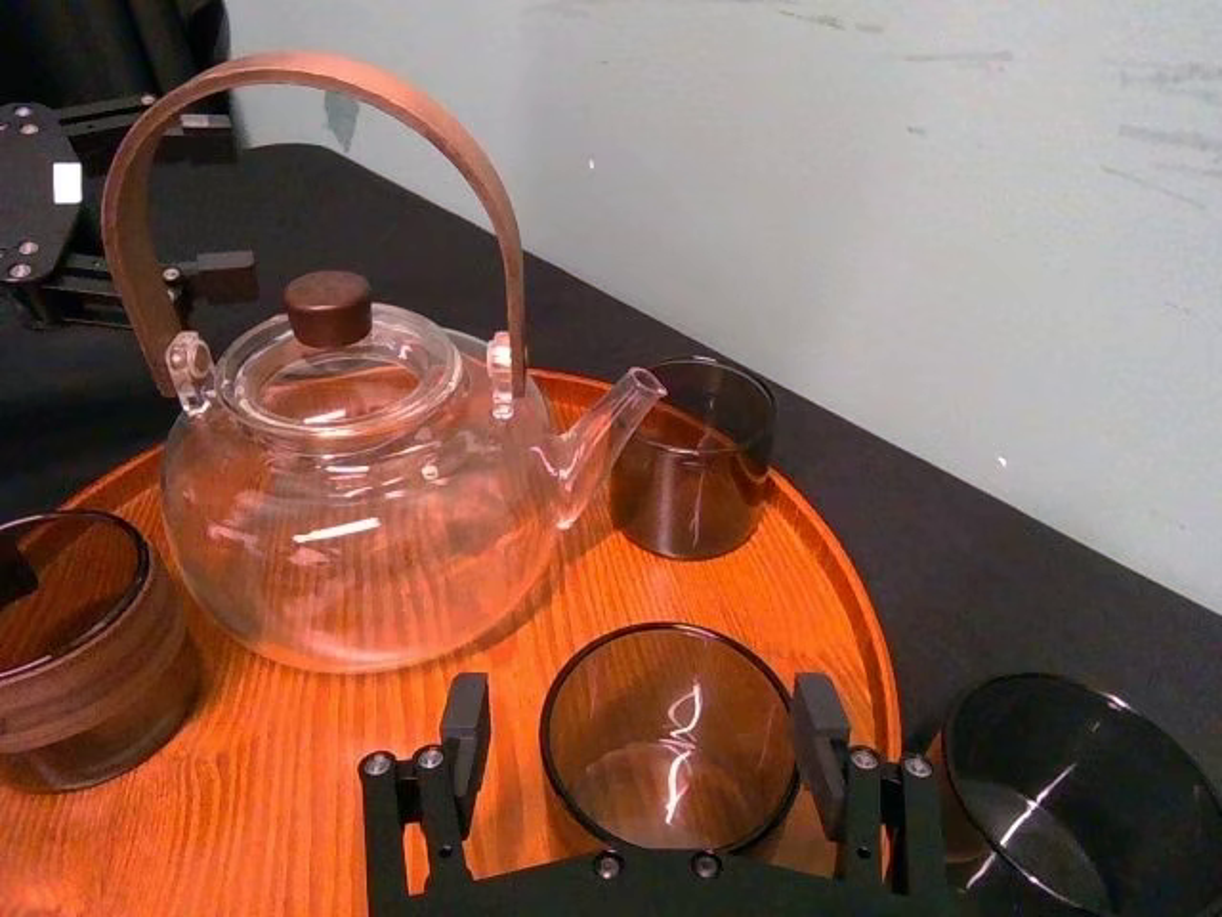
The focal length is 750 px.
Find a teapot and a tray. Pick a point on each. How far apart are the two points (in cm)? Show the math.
Teapot: pixel (371, 486), depth: about 23.4 cm
Tray: pixel (239, 820), depth: about 22.6 cm
Gap in the image plane: about 10.8 cm
Depth gap = 23.4 - 22.6 = 0.8 cm
Distance = sqrt(gap in the image plane^2 + depth gap^2) = sqrt(10.8^2 + 0.8^2) = 10.8 cm
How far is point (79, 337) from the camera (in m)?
0.454
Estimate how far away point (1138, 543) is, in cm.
32.5
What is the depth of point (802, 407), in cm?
41.6
